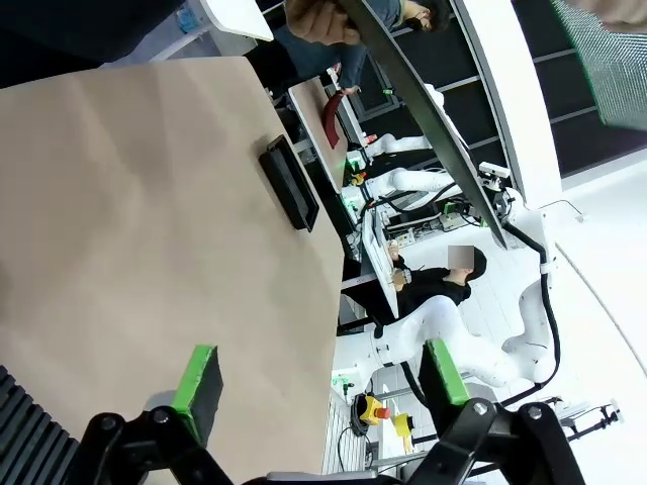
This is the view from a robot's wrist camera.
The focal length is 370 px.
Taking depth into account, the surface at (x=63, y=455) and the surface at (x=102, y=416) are 13.7 cm apart.
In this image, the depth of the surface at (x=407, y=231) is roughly 522.9 cm.
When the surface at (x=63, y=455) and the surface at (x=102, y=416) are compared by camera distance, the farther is the surface at (x=63, y=455).
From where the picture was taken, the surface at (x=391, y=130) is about 455.4 cm away.
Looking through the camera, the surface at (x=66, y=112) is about 26.0 cm away.
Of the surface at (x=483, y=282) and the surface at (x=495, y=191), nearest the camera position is the surface at (x=495, y=191).
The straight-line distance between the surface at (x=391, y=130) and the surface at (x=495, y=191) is 401.9 cm.
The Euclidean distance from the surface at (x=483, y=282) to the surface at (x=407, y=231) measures 155.4 cm.
